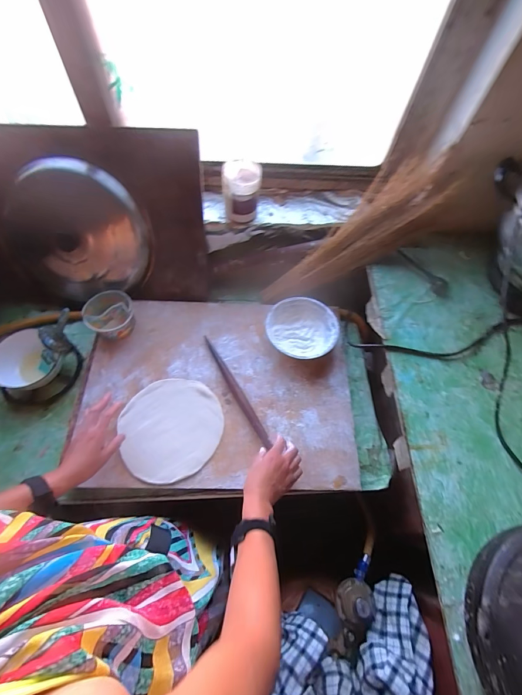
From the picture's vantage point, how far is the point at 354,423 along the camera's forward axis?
28.55 inches

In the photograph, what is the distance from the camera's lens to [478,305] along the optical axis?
74.1cm

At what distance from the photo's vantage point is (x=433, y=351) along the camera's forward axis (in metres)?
0.687

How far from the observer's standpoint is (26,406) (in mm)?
724

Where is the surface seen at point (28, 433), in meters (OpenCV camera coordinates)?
(-0.497, 0.184, 0.700)

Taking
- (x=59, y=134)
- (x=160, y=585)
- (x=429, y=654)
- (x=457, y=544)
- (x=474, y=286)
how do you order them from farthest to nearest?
(x=474, y=286) > (x=59, y=134) > (x=429, y=654) > (x=457, y=544) > (x=160, y=585)

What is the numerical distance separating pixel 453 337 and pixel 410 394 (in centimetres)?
17.3

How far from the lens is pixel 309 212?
83.2 centimetres

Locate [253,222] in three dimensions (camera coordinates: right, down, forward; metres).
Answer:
(-0.018, -0.307, 0.803)

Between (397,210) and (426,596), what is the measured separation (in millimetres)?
842

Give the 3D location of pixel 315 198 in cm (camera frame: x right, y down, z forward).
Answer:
(14.0, -38.4, 84.3)

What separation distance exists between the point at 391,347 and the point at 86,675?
2.143 feet

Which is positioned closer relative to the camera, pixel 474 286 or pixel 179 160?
pixel 179 160

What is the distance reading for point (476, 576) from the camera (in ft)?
1.522

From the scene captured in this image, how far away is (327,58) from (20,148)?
644 mm

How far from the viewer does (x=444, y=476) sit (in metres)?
0.577

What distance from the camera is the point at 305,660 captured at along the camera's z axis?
557 millimetres

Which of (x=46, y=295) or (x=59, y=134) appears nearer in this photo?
(x=59, y=134)

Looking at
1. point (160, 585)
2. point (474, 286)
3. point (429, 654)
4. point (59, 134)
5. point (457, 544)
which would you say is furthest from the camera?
point (474, 286)

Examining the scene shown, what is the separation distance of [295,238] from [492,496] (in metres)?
0.685

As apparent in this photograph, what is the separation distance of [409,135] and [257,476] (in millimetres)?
757

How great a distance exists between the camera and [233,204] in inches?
29.87

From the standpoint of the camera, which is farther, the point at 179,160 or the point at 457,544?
the point at 179,160
